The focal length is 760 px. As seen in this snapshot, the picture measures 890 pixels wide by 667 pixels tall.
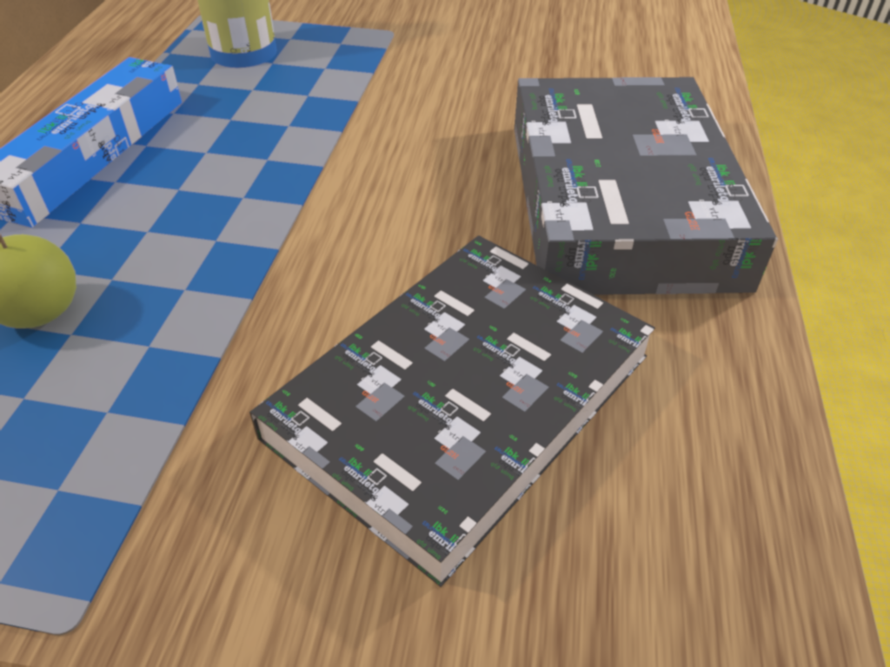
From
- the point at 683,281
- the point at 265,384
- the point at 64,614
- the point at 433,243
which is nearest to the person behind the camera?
the point at 64,614

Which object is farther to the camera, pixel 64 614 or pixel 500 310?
pixel 500 310

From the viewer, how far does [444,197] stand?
59.6 cm

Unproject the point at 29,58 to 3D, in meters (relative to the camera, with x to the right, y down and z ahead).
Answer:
(-1.043, -0.690, 1.903)

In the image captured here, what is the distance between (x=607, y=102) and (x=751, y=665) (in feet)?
1.386

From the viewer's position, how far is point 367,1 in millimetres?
852

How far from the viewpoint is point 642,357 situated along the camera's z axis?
1.568 feet

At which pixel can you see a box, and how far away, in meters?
(83, 138), 0.588 meters

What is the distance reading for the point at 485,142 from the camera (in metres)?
0.651

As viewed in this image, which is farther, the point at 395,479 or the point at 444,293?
the point at 444,293

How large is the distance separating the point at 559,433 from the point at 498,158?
0.300 m

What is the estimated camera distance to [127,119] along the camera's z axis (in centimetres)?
62.9

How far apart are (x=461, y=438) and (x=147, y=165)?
0.386 m

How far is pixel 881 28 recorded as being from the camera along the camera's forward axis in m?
2.275

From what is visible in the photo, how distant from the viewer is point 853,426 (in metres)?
1.242

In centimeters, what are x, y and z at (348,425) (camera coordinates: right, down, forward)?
(-5.2, 4.9, 40.9)

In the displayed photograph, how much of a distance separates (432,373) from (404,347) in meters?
0.026

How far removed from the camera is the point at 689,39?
2.590ft
